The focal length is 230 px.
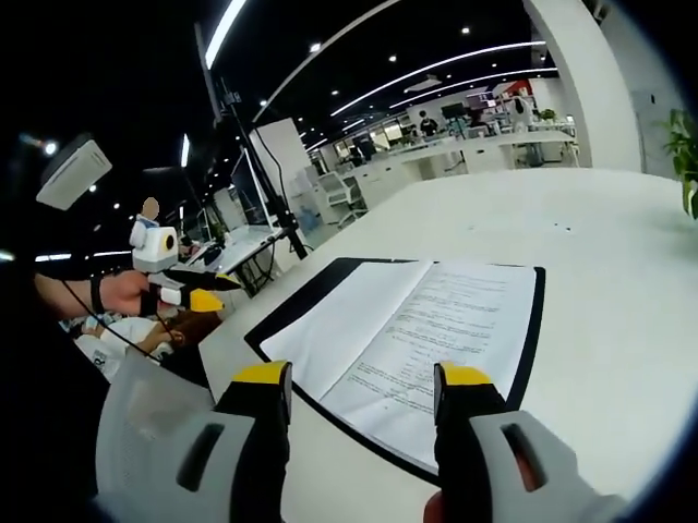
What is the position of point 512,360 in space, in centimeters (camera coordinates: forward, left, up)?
(18.3, -15.7, -9.5)

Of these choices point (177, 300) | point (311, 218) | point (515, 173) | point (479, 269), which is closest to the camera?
point (177, 300)

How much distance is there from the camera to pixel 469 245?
16.32 inches

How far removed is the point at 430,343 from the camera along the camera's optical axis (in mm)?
252

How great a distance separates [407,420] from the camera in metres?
0.18

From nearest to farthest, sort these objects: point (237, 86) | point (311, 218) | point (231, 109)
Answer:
1. point (231, 109)
2. point (237, 86)
3. point (311, 218)

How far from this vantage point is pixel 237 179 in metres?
0.68

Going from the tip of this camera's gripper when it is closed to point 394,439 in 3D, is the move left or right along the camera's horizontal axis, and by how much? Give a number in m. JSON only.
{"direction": "right", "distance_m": 0.029}

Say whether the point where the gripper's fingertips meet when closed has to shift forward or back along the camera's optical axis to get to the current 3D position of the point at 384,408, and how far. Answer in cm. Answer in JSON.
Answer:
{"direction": "forward", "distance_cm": 7.4}

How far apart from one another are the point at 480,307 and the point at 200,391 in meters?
0.48

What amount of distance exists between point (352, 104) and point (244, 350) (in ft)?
19.88

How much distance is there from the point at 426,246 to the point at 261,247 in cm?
41.3

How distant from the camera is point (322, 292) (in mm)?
484

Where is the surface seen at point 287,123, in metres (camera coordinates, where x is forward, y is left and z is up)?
(4.275, 1.577, 3.206)

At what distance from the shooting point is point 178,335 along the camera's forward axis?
895mm

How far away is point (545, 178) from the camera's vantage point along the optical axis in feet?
1.83

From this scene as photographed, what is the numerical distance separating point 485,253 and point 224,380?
1.743 feet

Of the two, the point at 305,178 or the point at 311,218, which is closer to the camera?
the point at 305,178

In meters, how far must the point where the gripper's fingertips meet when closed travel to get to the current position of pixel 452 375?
0.06

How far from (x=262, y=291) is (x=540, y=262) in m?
0.67

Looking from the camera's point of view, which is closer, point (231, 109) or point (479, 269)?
point (479, 269)

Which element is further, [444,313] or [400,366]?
[444,313]

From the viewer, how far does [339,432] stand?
0.20 m

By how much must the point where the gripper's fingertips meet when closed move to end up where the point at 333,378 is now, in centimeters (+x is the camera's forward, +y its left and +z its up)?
(13.6, 3.5, -7.7)

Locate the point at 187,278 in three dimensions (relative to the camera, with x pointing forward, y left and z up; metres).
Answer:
(0.306, 0.283, -0.019)

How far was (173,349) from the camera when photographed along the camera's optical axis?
2.723 ft

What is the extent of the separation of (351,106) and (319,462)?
635.9 cm
